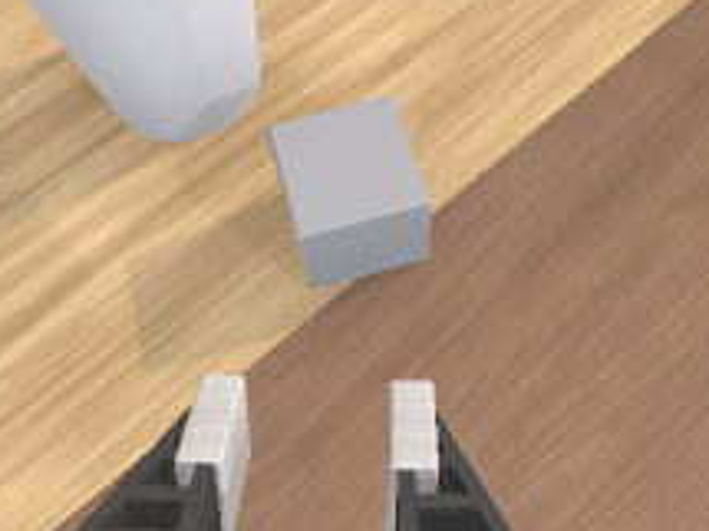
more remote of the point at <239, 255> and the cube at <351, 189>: The point at <239, 255>
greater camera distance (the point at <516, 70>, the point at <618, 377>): The point at <516, 70>
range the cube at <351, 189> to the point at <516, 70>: 4 inches
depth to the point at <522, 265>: 10 inches
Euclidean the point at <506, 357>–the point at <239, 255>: 3 inches
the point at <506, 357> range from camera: 9 inches
